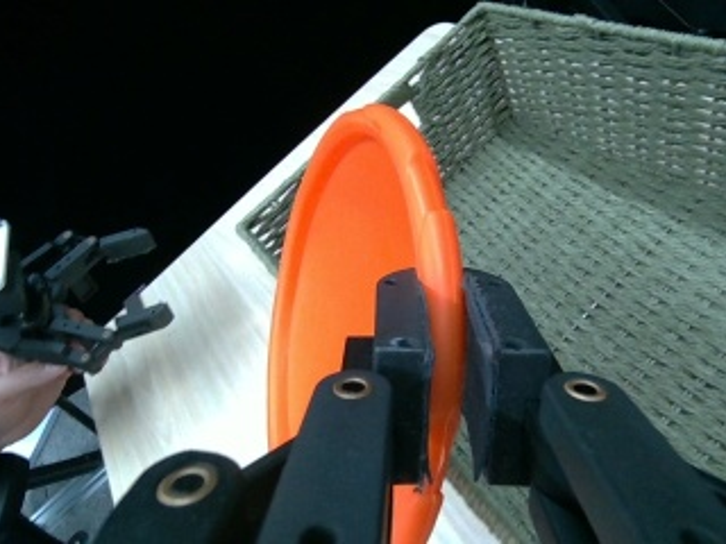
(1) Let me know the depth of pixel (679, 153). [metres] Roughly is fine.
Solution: 0.32 m
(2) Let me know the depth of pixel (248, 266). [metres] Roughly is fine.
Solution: 0.54 m
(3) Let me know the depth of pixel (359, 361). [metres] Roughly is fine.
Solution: 0.09 m
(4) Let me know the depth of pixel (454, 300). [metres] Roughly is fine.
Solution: 0.09 m
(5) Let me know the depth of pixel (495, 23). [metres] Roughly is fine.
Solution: 0.38 m
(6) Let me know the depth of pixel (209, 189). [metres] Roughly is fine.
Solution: 0.96 m
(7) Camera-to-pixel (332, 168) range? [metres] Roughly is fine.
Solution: 0.21 m
